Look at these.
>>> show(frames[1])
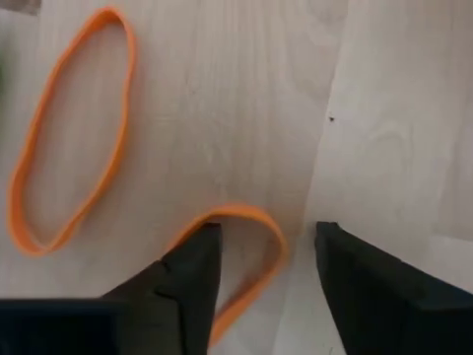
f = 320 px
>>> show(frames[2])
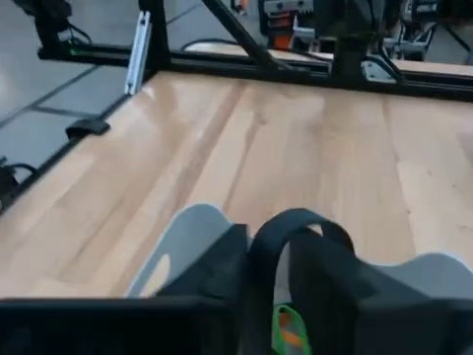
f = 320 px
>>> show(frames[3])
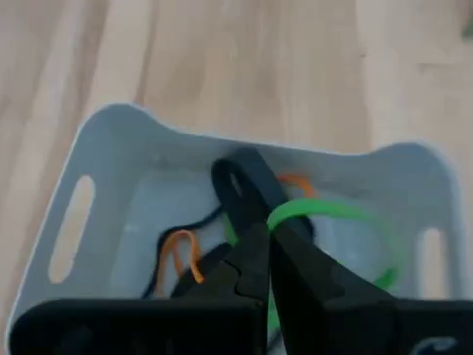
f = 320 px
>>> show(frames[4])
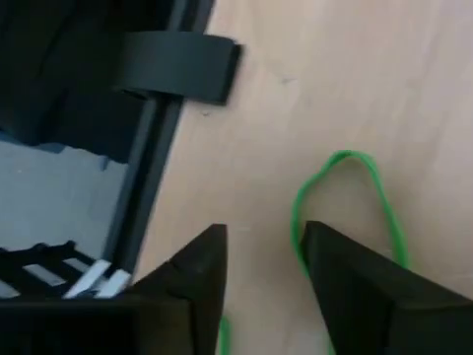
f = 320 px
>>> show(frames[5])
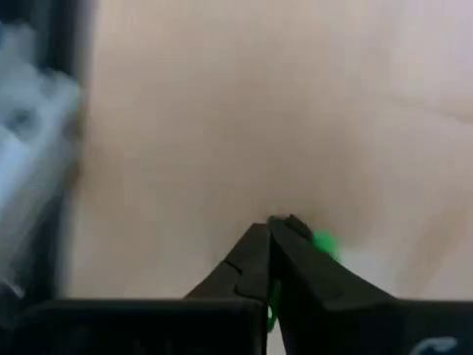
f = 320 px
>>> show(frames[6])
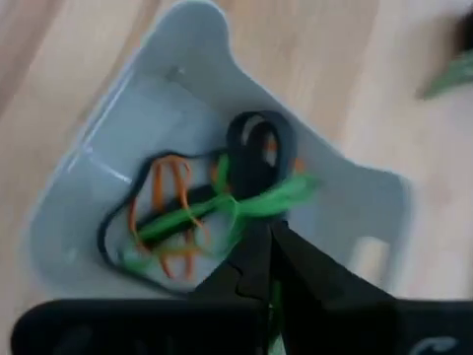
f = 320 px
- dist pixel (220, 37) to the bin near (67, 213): 12.8 cm
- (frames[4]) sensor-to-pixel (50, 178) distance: 109.9 cm
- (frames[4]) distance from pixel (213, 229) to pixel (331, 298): 3.8 cm
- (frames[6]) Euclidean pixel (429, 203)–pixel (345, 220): 21.8 cm
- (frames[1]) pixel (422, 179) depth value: 9.6 cm
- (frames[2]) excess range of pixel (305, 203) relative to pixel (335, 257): 26.8 cm
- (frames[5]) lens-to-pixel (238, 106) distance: 7.2 cm
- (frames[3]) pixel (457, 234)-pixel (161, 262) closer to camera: pixel (457, 234)
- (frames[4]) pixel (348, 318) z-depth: 7.4 cm
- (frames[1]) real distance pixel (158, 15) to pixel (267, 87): 3.5 cm
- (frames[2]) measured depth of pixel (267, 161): 39.8 cm
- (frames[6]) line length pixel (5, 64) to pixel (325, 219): 23.2 cm
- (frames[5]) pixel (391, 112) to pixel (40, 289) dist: 10.6 cm
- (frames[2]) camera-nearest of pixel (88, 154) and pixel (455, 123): pixel (88, 154)
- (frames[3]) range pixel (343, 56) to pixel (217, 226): 18.3 cm
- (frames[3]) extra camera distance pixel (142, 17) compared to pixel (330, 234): 7.0 cm
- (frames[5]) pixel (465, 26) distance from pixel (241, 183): 5.8 cm
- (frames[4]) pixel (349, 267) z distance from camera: 7.2 cm
